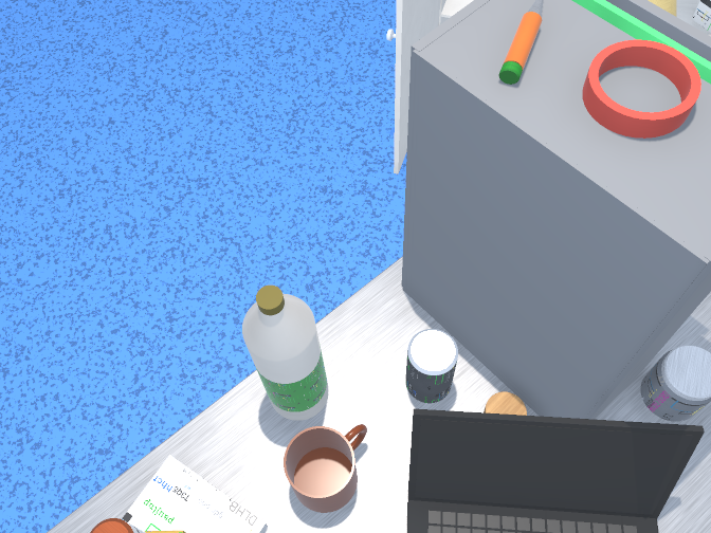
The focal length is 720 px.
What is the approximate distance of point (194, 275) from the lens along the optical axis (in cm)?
201.5

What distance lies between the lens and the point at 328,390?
105.6 cm

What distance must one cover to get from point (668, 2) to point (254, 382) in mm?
757

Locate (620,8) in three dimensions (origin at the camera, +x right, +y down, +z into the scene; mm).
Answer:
(269, -262, 752)

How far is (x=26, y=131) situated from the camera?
229.7 centimetres

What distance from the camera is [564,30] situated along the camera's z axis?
0.703m

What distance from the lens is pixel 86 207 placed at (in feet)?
7.027

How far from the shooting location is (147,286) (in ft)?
6.574

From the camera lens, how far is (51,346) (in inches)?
75.75

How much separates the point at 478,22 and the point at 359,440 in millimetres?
563

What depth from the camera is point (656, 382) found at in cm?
98.1

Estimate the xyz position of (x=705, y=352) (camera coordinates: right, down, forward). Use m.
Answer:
(0.454, 0.112, 0.968)

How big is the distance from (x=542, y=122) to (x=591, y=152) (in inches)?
2.02

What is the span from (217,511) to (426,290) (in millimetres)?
423

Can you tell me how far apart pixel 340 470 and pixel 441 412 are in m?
0.231

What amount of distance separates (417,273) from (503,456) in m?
0.288

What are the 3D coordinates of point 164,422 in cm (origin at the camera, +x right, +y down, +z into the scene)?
(-48.4, 39.6, 181.1)

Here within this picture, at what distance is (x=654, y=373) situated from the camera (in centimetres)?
98.9
